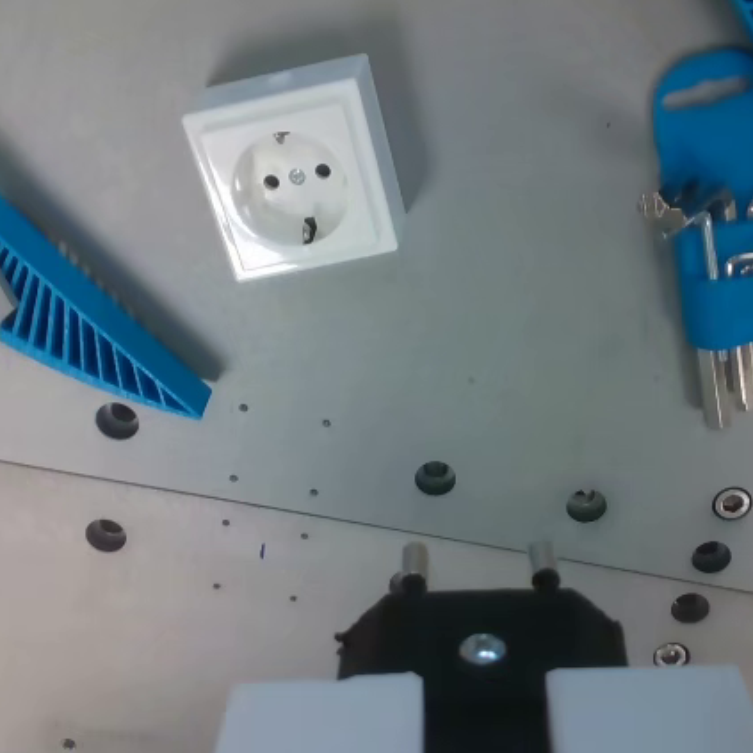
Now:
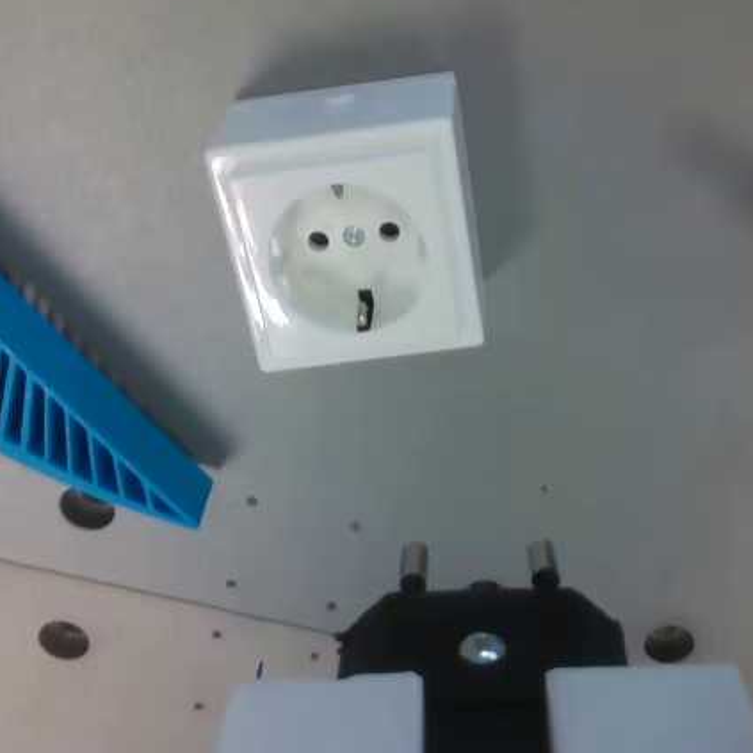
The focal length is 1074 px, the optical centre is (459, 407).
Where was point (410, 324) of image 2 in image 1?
[341, 235]
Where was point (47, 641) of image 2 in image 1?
[92, 538]
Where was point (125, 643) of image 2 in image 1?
[153, 535]
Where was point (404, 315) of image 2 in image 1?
[336, 229]
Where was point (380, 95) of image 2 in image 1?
[308, 71]
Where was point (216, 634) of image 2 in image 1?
[225, 522]
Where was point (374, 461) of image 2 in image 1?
[336, 366]
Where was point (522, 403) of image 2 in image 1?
[446, 310]
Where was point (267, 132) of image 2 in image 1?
[226, 101]
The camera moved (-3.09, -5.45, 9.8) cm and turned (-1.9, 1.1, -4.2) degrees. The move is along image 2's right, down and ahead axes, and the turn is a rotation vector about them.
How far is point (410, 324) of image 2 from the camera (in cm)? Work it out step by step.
In image 1: (341, 235)
Lens distortion: small
With the camera's turn undone = (341, 235) rotated by (1.9, -1.1, 4.2) degrees = (334, 189)
Shift in y = 189 − 324 = -135 px
Pixels from centre = 189 − 407 = -218 px
Depth = (focal length × move down − pixels from centre × move ahead) / shift = (1074 × (-5.45) − (-218) × 9.8) / (-135) = (-5853.3 − (-2136.4)) / (-135) = -3716.9 / (-135) = 27.5 cm
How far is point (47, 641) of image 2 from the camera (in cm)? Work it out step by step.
In image 1: (92, 538)
Lens distortion: small
With the camera's turn undone = (92, 538) rotated by (1.9, -1.1, 4.2) degrees = (63, 475)
Shift in y = 475 − 641 = -166 px
Pixels from centre = 475 − 407 = 68 px
Depth = (focal length × move down − pixels from centre × move ahead) / shift = (1074 × (-5.45) − 68 × 9.8) / (-166) = (-5853.3 − 666.4) / (-166) = -6519.7 / (-166) = 39.3 cm
